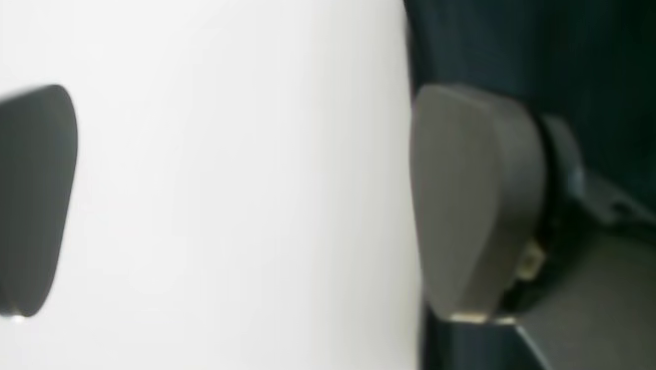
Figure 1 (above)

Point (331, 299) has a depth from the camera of 23.5 cm.
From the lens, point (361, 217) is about 22.8 cm away.
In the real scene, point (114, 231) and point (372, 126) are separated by 12.1 cm, point to point.
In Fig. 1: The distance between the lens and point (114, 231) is 23.5 cm.
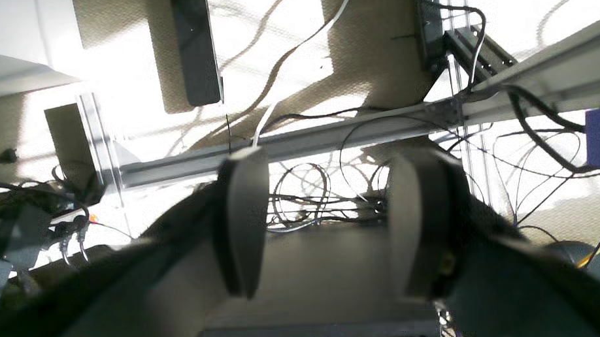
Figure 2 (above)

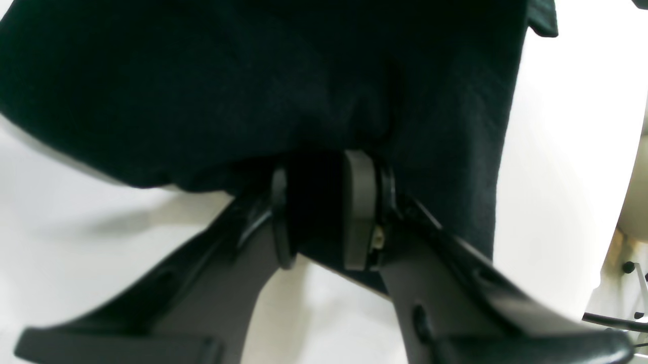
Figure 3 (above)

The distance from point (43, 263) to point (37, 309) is 1.5 cm.
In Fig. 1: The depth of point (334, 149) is 22.3 cm.
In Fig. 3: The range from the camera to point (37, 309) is 8.8 cm.
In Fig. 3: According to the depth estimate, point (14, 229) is 8.6 cm from the camera.
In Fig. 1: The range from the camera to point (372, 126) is 22.0 cm.
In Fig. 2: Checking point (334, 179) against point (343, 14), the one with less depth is point (343, 14).
